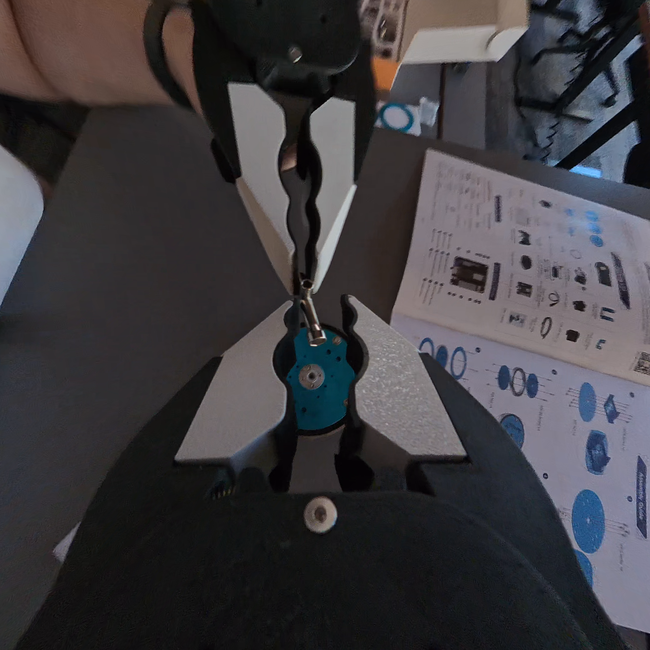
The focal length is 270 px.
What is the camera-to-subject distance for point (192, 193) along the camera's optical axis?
0.885 ft

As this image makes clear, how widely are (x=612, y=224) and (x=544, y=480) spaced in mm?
299

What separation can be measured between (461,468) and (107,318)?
0.28 m

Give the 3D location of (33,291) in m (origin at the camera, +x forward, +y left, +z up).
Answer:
(0.233, 0.249, 0.028)

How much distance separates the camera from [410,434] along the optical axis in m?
0.07

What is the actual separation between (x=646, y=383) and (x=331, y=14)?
16.23 inches

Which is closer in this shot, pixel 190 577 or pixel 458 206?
pixel 190 577

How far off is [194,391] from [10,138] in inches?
85.92

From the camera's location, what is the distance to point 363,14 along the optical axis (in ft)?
3.02

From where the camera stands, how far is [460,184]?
30.6cm

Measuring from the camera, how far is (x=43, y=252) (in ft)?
0.79

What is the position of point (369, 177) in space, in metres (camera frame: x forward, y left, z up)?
(0.298, -0.048, 0.161)

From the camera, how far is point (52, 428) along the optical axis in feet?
0.70

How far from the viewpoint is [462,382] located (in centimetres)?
25.8

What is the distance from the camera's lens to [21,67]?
0.848 feet

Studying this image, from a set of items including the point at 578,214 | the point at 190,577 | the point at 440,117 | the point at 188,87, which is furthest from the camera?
the point at 440,117

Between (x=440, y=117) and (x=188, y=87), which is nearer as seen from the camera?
(x=188, y=87)
